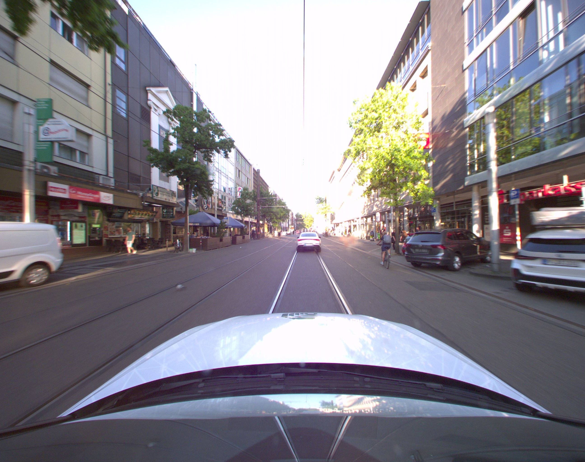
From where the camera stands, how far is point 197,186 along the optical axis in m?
18.6

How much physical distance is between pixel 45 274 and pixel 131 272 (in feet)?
7.29

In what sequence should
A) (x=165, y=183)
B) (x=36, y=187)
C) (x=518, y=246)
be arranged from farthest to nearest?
(x=165, y=183) > (x=36, y=187) > (x=518, y=246)

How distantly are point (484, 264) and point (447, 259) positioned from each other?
271 cm

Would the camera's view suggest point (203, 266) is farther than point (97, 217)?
No

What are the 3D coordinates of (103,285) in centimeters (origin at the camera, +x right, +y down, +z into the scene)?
(-573, 163, 648)

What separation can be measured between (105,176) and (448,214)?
93.6 ft

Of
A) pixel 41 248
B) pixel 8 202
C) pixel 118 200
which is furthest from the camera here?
pixel 118 200

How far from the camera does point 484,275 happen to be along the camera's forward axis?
24.2 feet

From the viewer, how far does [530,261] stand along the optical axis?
17.0 feet

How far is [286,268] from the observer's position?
29.6ft

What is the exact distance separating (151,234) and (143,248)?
2.33 metres

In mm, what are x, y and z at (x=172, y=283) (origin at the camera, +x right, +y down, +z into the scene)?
(-3757, 1597, 6618)

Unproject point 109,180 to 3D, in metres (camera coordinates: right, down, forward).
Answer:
(-11.89, -3.08, 13.90)

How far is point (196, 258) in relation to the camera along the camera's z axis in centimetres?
1260

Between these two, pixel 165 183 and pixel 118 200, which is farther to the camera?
pixel 165 183

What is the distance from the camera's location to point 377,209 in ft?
95.9

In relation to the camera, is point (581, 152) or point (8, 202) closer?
point (581, 152)

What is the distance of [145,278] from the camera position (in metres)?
7.29

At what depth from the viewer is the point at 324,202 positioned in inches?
2334

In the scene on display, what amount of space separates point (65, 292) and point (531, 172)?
58.8ft

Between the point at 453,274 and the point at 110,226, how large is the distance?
64.6 feet

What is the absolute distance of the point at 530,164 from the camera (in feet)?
30.4
